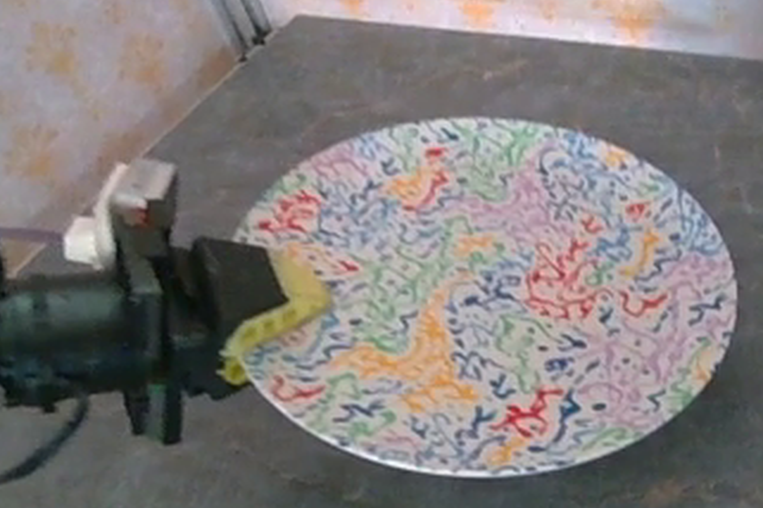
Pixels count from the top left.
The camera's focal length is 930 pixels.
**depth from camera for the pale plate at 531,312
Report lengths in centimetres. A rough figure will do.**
44 cm.

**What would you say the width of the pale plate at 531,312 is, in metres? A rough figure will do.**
0.19 m.

